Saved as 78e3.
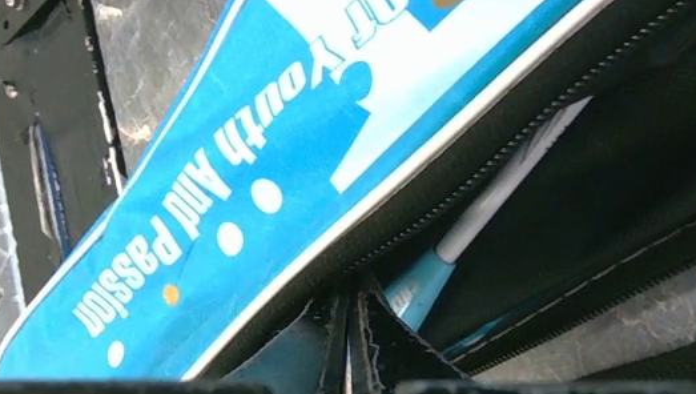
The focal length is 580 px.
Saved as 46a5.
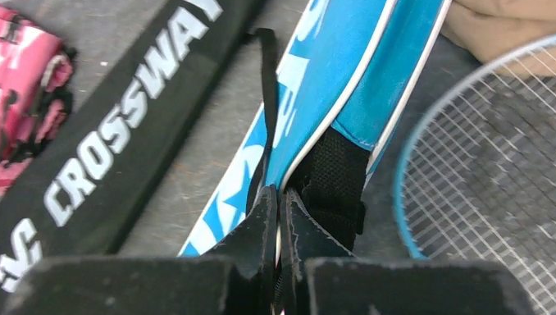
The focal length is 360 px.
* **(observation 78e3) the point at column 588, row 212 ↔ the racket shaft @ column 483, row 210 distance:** 0.031 m
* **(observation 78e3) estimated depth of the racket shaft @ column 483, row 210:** 0.158 m
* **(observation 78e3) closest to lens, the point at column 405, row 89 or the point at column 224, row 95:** the point at column 405, row 89
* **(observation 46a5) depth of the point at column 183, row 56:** 0.408 m
